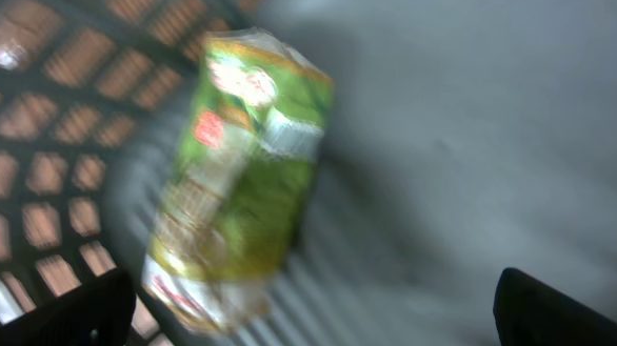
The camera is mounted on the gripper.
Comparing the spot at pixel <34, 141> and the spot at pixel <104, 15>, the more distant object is the spot at pixel <34, 141>.
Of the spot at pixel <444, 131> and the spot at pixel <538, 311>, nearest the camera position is the spot at pixel <538, 311>.
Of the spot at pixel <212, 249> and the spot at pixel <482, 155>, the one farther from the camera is the spot at pixel <482, 155>.
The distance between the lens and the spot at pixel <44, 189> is 17 centimeters.
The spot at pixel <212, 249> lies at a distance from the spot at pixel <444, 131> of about 13 centimeters.
